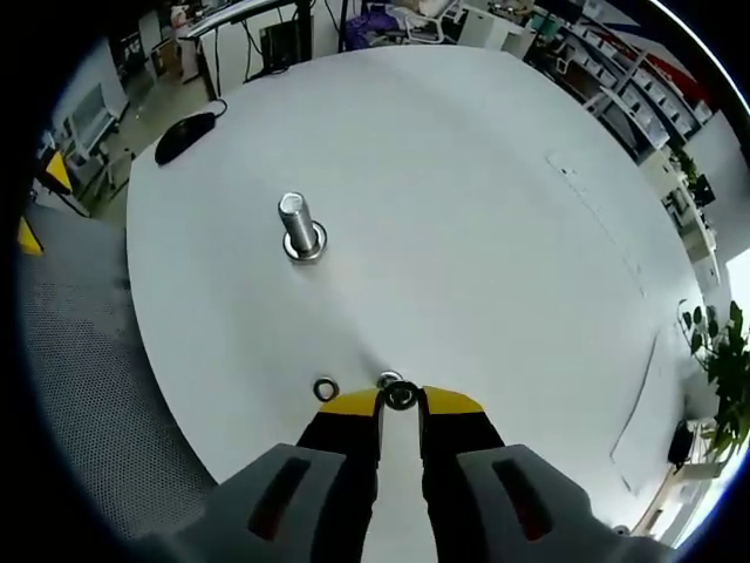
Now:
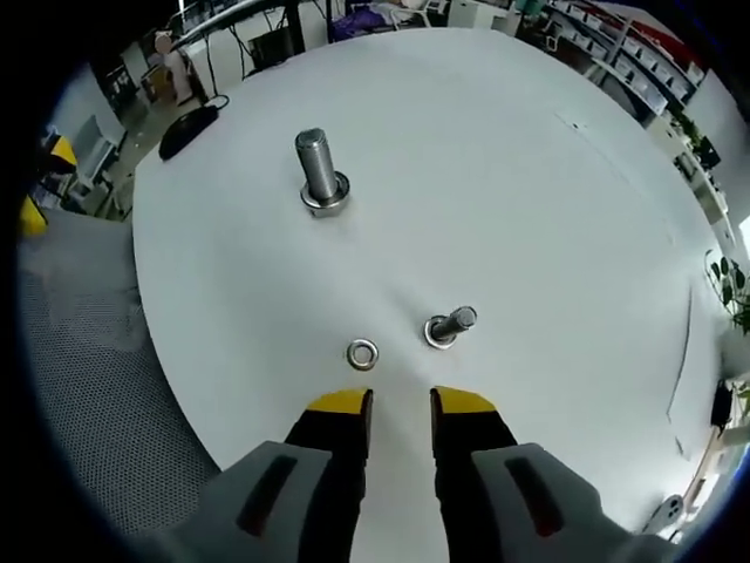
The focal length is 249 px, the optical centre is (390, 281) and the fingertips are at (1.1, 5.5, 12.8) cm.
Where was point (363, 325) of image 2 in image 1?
[329, 368]
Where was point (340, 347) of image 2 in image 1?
[309, 382]
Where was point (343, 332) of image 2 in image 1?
[312, 370]
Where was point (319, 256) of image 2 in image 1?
[296, 301]
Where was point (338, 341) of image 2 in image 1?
[308, 377]
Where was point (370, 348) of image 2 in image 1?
[334, 386]
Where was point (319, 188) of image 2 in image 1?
[299, 241]
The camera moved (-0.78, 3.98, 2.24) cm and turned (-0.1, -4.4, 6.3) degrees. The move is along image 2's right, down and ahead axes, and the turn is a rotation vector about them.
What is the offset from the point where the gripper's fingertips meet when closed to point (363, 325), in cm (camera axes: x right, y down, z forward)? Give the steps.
Same point in image 1: (329, 368)
Lens distortion: too large to triangulate
Depth by eye ≈ 15.1 cm
Right of the camera = (x - centre x) · depth / focal length = (363 - 390) · 15.1 / 249 = -1.6 cm
Down from the camera = (y - centre y) · depth / focal length = (325 - 281) · 15.1 / 249 = 2.7 cm
Offset = (right, down, depth) - fingertips = (-1.6, 2.7, 15.1) - (1.1, 5.5, 12.8) = (-2.7, -2.8, 2.3) cm
Is that point where the fingertips would close? no
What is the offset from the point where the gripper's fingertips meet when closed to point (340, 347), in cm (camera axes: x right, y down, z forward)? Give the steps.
Same point in image 1: (309, 382)
Lens distortion: too large to triangulate
Depth by eye ≈ 14.6 cm
Right of the camera ≈ -3.1 cm
Down from the camera ≈ 4.1 cm
Offset = (right, down, depth) - fingertips = (-3.1, 4.1, 14.6) - (1.1, 5.5, 12.8) = (-4.2, -1.4, 1.8) cm
Is that point where the fingertips would close? no
